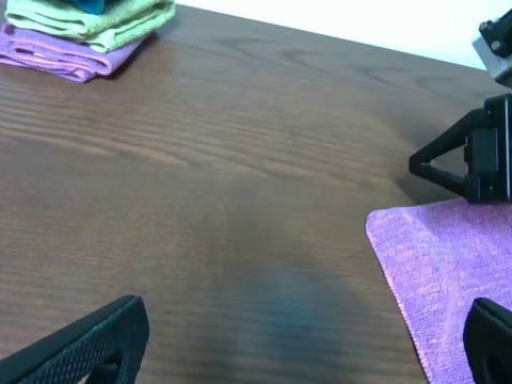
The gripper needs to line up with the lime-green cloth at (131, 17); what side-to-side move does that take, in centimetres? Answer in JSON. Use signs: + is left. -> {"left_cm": 19.4}
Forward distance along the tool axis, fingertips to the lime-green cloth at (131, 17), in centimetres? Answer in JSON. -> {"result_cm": 36.2}
